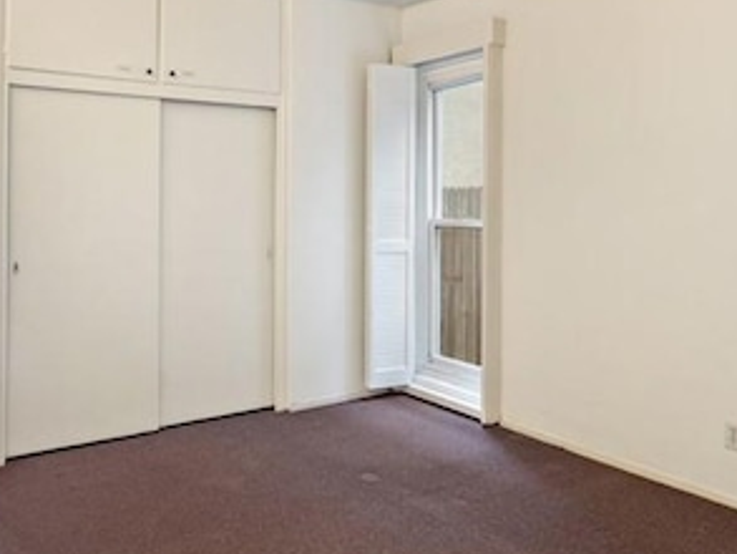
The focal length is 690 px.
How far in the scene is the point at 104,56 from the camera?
3190mm

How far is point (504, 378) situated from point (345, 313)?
971 mm

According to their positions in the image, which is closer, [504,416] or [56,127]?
[56,127]

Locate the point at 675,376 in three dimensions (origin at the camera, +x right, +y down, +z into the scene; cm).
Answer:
(128, 40, 335)

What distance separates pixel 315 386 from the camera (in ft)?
13.9

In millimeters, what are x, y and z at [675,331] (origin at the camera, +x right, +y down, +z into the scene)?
(1284, 209, 3333)

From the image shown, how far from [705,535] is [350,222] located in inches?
90.3

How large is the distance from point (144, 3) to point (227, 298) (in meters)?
1.68

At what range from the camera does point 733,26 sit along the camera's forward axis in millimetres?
3016

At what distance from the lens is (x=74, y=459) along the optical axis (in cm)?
316

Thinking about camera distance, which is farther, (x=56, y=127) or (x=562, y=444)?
(x=562, y=444)

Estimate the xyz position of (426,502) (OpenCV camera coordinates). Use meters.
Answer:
(0.20, 0.91, 3.03)

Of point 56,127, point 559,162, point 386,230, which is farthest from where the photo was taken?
point 386,230

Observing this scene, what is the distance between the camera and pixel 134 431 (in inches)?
139

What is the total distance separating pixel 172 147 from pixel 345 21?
55.4 inches

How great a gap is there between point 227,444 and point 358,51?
2.46 meters

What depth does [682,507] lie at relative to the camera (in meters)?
3.17

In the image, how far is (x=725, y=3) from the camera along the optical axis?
119 inches

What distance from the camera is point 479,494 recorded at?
10.3 ft

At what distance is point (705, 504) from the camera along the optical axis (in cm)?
321

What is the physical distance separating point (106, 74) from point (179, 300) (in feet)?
4.19

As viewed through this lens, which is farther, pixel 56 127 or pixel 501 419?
pixel 501 419

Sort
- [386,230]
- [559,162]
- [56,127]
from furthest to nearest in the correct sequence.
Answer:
[386,230]
[559,162]
[56,127]
